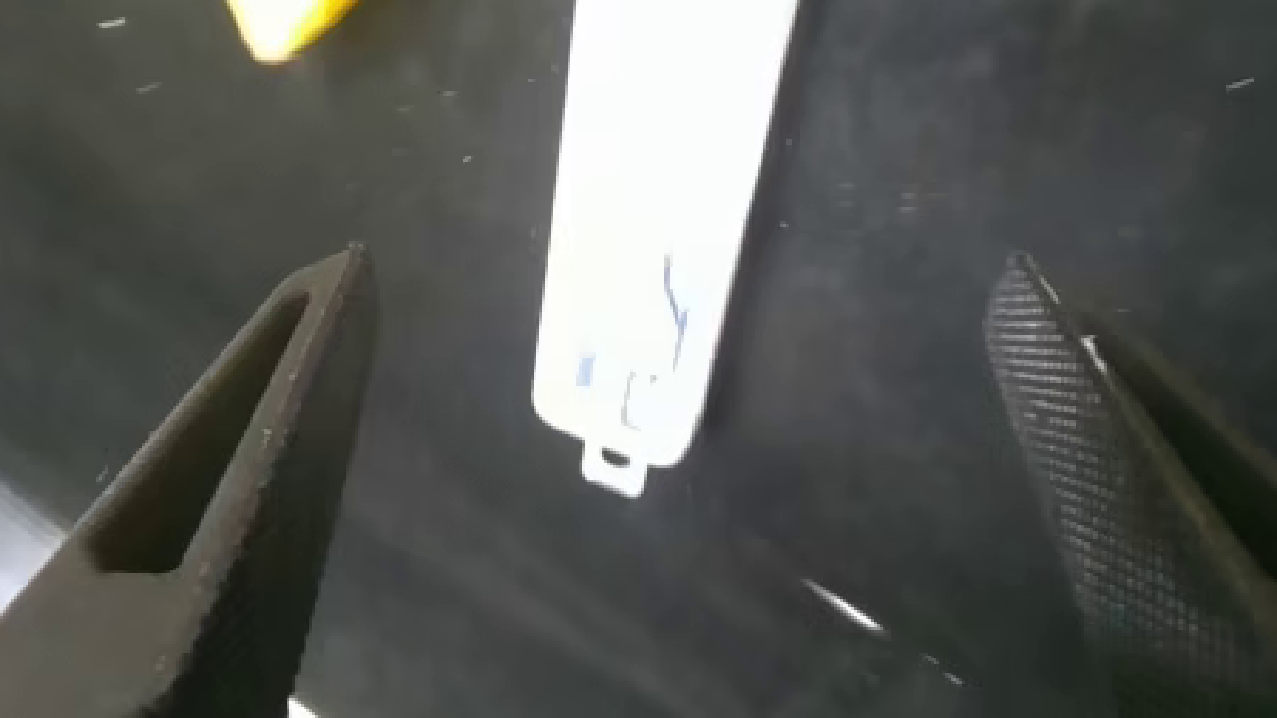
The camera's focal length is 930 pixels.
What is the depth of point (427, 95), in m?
0.195
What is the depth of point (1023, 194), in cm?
15.2
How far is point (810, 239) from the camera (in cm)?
17.2
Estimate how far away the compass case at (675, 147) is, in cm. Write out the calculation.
Physical size: about 3.9 cm
Edge pixels: (561, 134), (762, 158)
Apparent size = sqrt((762 - 561)^2 + (158 - 134)^2) = 202 px
Depth = focal length * physical size / apparent size = 930 * 3.9 / 202 = 18.0 cm
